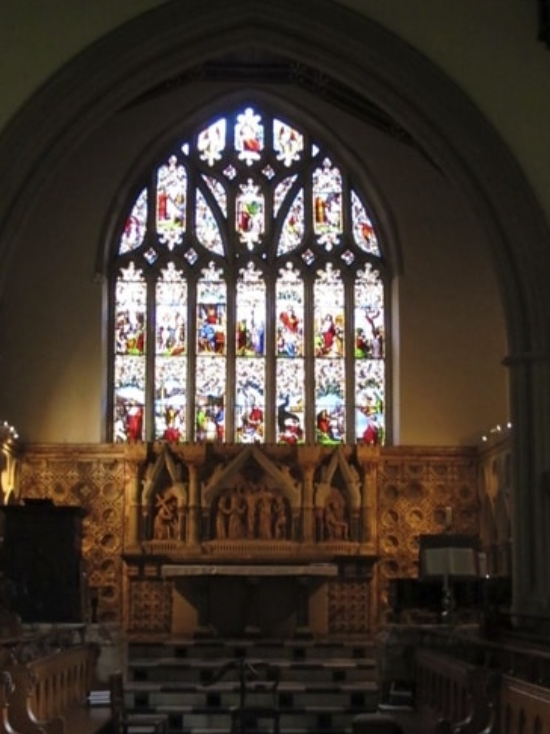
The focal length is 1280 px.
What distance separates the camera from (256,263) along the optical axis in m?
19.5

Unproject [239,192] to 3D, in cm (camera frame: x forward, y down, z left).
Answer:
(1969, -264, 54)

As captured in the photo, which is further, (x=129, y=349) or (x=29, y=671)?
(x=129, y=349)

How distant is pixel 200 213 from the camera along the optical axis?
19.6 m

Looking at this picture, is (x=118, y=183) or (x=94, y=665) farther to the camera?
(x=118, y=183)

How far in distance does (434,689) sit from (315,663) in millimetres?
4543

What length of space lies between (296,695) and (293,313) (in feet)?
25.9

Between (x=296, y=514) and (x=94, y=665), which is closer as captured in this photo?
(x=94, y=665)

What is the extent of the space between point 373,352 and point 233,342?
83.3 inches

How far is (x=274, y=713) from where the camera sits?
36.9ft

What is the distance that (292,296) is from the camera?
1942 cm

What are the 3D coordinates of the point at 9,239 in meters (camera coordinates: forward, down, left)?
(14.04, -1.39, 2.89)

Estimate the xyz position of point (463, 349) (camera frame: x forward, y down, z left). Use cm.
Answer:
(1885, -25, -275)

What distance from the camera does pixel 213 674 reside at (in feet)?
41.5

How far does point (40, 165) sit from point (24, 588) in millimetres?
4838

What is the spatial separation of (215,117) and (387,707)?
37.7 feet

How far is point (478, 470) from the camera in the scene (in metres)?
18.1

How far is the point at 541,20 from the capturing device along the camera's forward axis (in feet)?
46.6

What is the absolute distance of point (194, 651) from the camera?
15382mm

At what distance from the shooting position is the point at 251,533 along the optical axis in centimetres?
1753

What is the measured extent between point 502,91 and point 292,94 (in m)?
5.58

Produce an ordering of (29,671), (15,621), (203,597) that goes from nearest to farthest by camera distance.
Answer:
(29,671) → (15,621) → (203,597)

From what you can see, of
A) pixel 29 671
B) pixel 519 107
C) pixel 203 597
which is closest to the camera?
pixel 29 671
